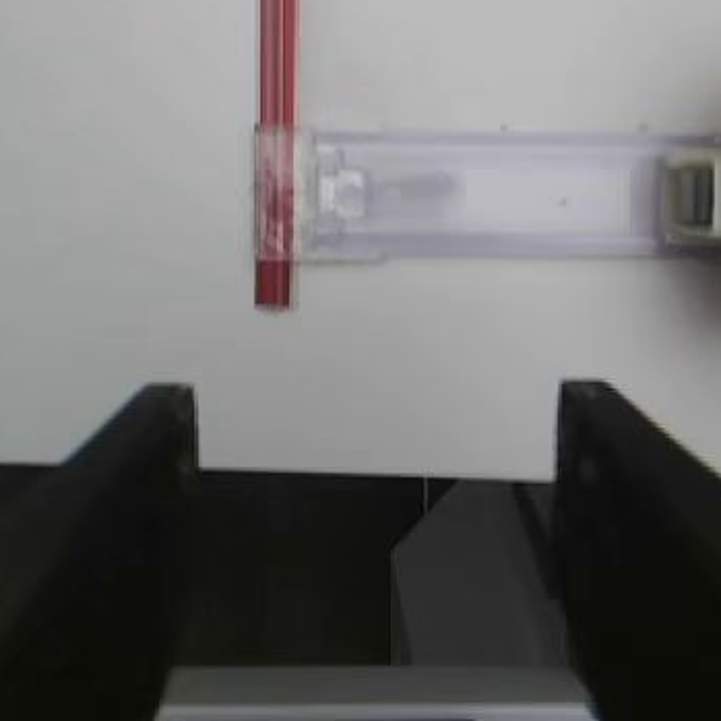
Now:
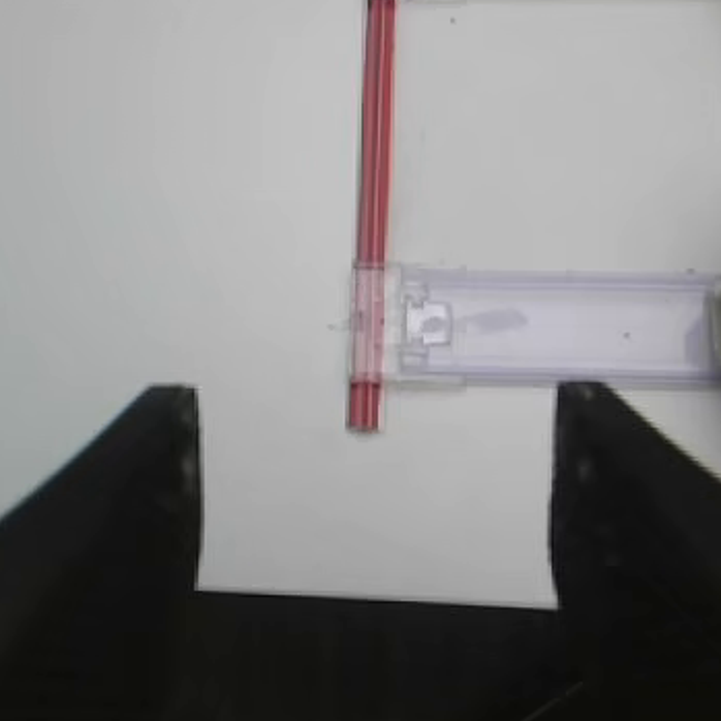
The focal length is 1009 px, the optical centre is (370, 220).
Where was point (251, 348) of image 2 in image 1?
[144, 219]
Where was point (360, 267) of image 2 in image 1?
[264, 131]
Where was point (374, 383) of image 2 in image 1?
[285, 261]
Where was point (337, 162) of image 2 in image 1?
out of view
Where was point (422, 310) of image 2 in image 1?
[336, 179]
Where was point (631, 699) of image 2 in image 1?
on the gripper
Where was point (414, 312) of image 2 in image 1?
[327, 181]
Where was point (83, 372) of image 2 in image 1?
out of view
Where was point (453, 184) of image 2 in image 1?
[374, 19]
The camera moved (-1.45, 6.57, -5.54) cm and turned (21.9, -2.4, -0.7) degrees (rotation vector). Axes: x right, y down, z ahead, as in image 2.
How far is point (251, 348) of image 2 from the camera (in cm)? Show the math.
Same point in image 1: (144, 219)
Lens distortion: small
Without the rotation = (144, 219) rotated by (-21.9, 2.4, 0.7) degrees = (171, 620)
Disparity in y = 620 - 348 = 272 px
Pixels from centre = 620 - 220 = 400 px
Depth = (focal length × move down - pixels from centre × move ahead) / disparity = (1009 × 6.57 - 400 × (-5.54)) / 272 = (6629.13 - (-2216)) / 272 = 8845.13 / 272 = 32.5 cm
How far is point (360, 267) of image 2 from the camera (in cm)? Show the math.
Same point in image 1: (264, 131)
Lens distortion: small
Without the rotation = (264, 131) rotated by (-21.9, 2.4, 0.7) degrees = (302, 524)
Disparity in y = 524 - 267 = 257 px
Pixels from centre = 524 - 220 = 304 px
Depth = (focal length × move down - pixels from centre × move ahead) / disparity = (1009 × 6.57 - 304 × (-5.54)) / 257 = (6629.13 - (-1684.16)) / 257 = 8313.29 / 257 = 32.3 cm
